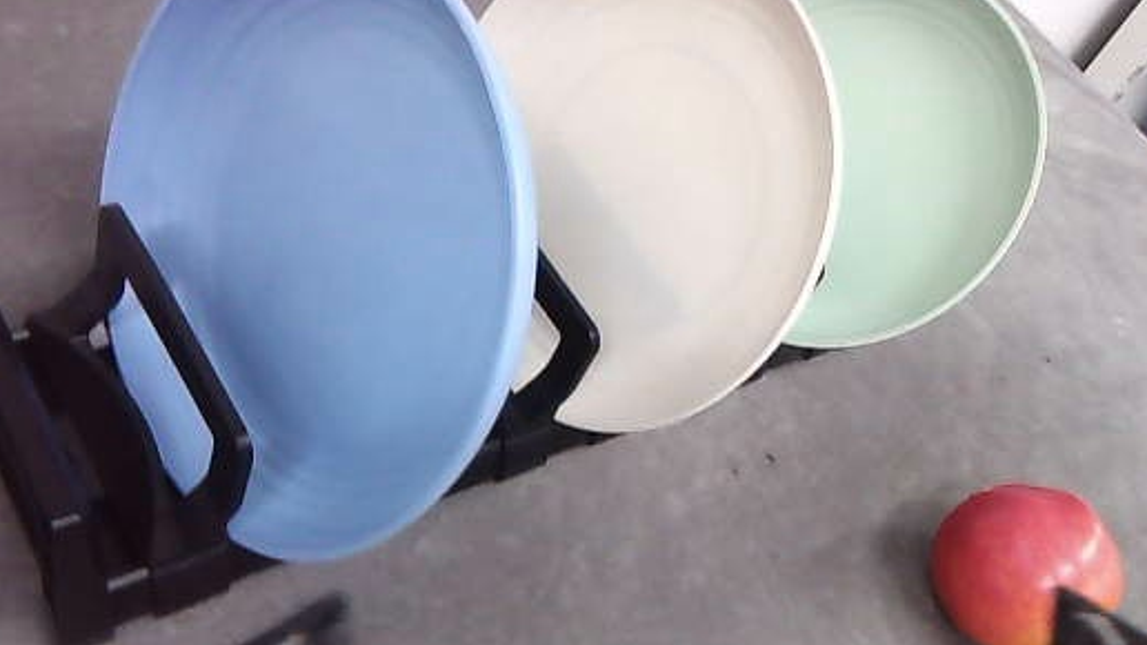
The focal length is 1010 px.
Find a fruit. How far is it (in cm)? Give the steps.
Location: (1028, 566)
Edges: (947, 614), (1100, 514)
Apparent size = √((1100 - 947)² + (614 - 514)²) = 183 px
Real size ≈ 8.2 cm
Depth = focal length × real size / apparent size = 1010 × 8.2 / 183 = 45.3 cm
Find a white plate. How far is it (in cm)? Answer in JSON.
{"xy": [674, 181], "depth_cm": 42.7}
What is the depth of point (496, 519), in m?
0.415
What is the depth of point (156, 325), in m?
0.327
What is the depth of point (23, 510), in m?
0.330
